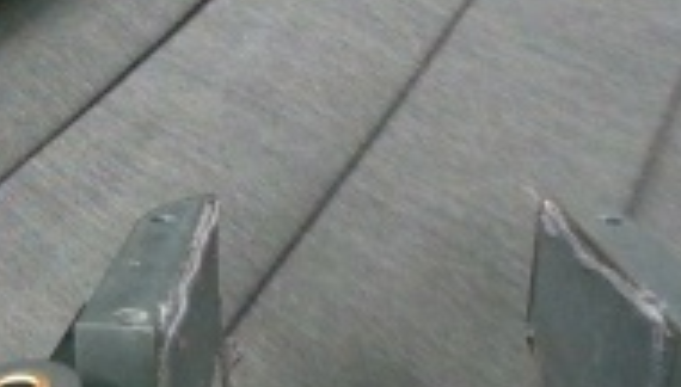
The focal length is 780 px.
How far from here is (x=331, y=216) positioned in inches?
5.93

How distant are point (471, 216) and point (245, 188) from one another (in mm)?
44

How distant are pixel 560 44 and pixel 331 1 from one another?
0.171ft

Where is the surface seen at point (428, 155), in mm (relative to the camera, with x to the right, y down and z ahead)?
(17, -7, 157)

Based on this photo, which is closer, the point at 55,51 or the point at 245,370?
the point at 245,370

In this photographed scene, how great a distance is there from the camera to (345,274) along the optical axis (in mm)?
144

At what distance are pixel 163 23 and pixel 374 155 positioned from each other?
63 mm

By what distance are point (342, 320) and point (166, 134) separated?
0.057 m

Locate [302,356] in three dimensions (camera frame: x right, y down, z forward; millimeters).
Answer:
(-7, 28, 135)

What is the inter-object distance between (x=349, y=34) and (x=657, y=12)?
67 millimetres

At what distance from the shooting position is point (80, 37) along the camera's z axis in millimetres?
179

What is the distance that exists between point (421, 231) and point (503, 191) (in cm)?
1.8

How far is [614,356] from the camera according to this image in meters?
0.076

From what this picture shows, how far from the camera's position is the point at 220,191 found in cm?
15.5

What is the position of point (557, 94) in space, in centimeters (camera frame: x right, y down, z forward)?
(4.4, -2.0, 16.2)

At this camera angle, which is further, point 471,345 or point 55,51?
point 55,51

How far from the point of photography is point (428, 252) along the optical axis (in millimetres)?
144

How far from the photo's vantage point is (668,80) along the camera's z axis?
0.530 ft

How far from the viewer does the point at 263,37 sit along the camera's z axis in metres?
0.178

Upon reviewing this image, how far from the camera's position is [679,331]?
0.223 ft
